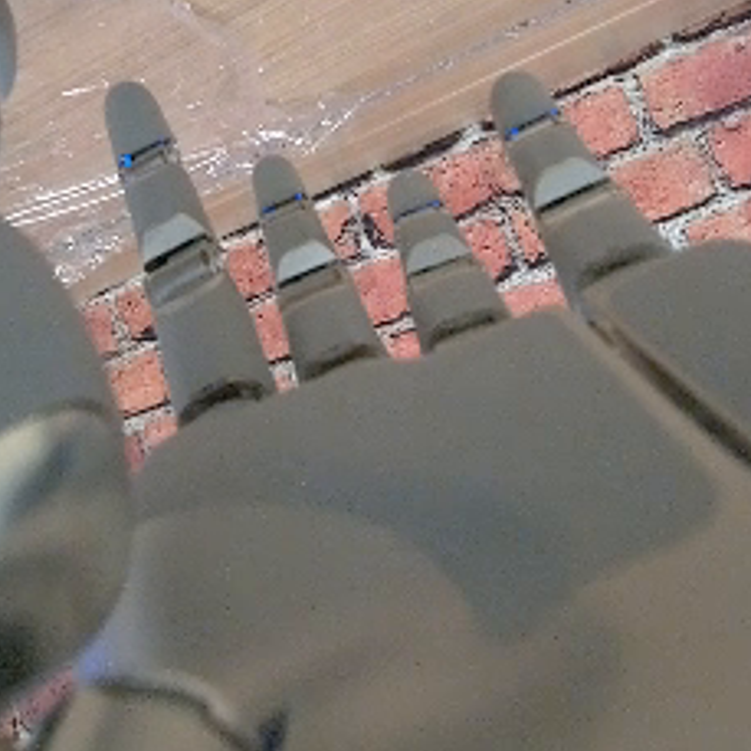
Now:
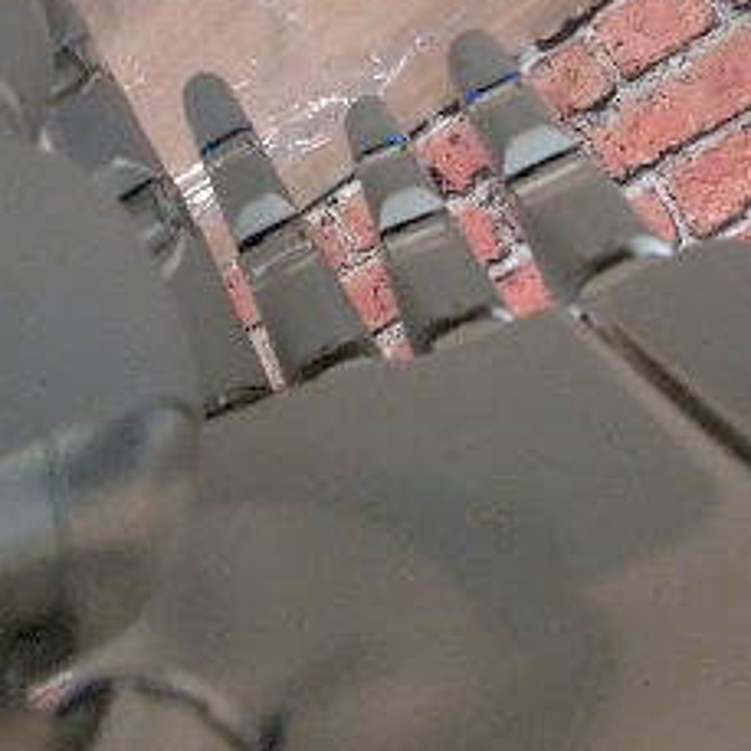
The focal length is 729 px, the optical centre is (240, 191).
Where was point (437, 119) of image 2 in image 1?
[381, 172]
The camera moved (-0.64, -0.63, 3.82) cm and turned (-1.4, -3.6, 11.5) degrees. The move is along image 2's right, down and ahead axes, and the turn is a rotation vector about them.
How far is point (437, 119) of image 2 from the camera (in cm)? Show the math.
Match in image 1: (381, 172)
Lens distortion: small
Without the rotation = (381, 172) rotated by (1.4, 3.6, -11.5) degrees = (421, 121)
Parallax in x = 421 - 437 = -16 px
Pixels from centre = 421 - 240 = 181 px
Depth = (focal length * move right - pixels from centre * move ahead) / parallax = (729 * (-0.64) - 181 * 3.82) / (-16) = (-466.56 - 691.42) / (-16) = -1157.98 / (-16) = 72.4 cm
